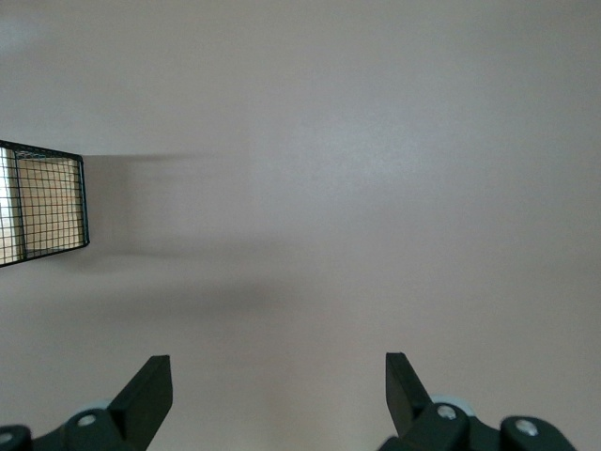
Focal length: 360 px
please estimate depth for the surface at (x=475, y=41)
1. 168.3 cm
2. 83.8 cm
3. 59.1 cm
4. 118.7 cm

3. 59.1 cm

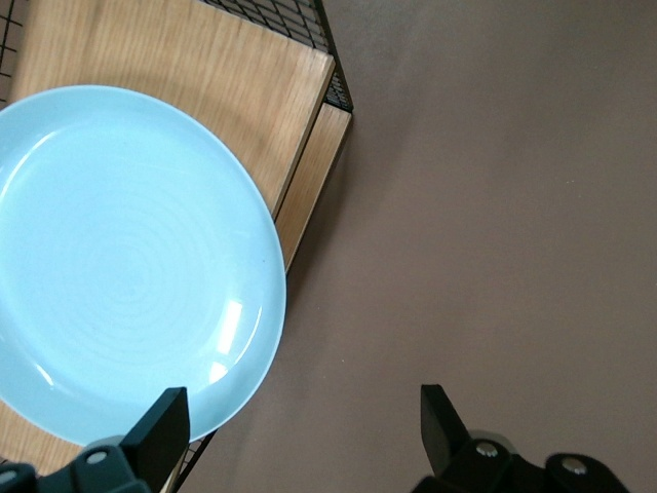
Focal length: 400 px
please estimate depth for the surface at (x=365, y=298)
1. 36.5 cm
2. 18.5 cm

1. 36.5 cm

